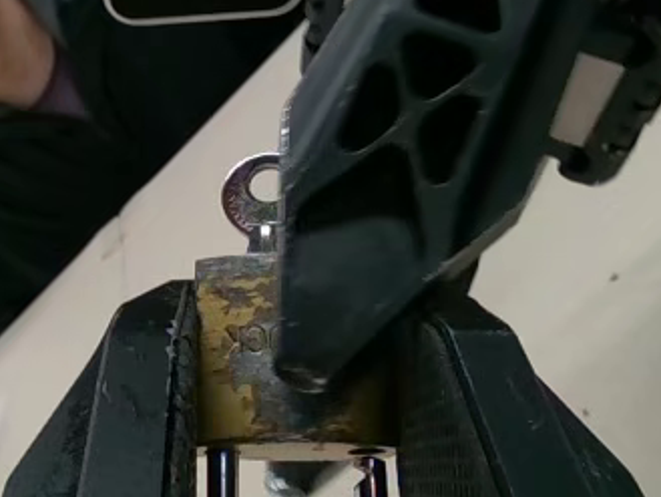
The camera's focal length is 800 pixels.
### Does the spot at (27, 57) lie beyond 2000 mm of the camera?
No

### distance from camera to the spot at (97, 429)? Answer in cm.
6.6 cm

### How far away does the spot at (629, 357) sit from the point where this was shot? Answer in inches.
10.3 in

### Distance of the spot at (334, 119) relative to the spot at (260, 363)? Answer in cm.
2.8 cm

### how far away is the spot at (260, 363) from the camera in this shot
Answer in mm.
87 mm

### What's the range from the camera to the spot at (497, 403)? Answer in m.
0.072 m

